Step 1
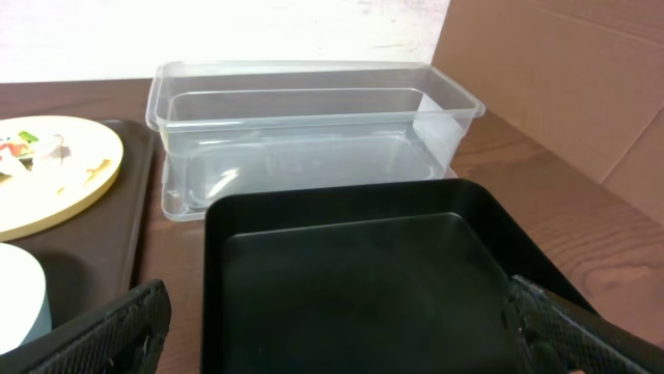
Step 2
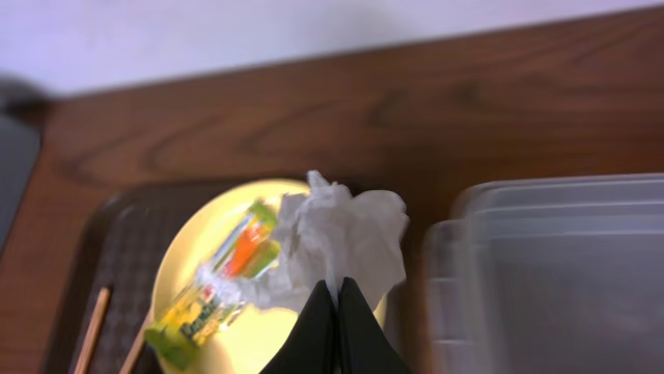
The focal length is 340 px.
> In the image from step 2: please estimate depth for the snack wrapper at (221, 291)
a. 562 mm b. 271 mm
b
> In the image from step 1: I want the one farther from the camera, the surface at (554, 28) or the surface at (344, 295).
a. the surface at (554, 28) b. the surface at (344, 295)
a
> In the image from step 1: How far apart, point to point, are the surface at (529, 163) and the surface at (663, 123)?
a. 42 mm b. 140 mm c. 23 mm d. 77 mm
b
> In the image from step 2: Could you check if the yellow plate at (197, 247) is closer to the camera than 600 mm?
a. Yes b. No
a
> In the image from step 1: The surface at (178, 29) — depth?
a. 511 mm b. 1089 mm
a
